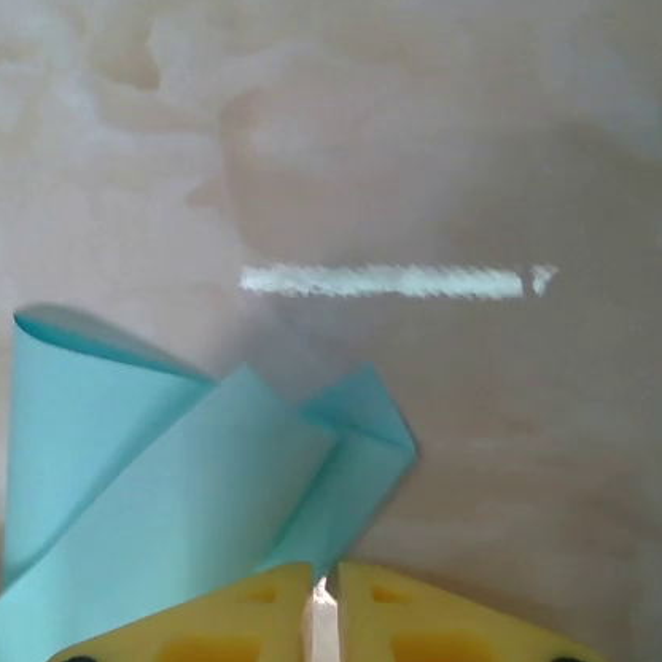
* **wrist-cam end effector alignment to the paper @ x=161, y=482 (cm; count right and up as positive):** (-2.7, 1.0)
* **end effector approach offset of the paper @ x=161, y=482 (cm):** 1.4
